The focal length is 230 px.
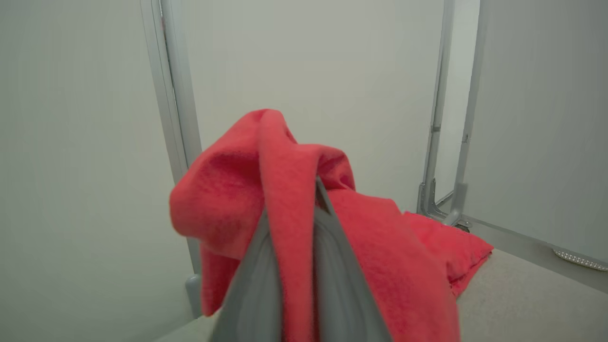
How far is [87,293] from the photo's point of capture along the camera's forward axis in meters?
0.435

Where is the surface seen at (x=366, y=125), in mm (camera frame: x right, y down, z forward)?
(220, -135, 798)

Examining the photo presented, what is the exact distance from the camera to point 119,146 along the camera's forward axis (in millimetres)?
420

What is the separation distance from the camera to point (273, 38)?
548 mm

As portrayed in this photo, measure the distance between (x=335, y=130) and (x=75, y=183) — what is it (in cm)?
61.5

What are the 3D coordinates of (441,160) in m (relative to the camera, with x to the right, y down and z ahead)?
(0.681, -0.020, 1.137)

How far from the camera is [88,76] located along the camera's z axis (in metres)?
0.377

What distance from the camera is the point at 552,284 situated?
0.352m

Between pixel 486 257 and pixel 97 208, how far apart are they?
0.728 metres

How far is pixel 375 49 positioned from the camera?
74.8 centimetres

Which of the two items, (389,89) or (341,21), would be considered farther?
(389,89)

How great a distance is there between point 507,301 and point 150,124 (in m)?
0.665

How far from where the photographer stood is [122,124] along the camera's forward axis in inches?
16.38

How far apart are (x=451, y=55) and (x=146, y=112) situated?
1200mm

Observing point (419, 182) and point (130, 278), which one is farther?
point (419, 182)

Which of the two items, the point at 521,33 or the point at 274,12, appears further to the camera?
the point at 521,33

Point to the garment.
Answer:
(285, 180)

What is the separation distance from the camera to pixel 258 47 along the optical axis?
53.1 centimetres
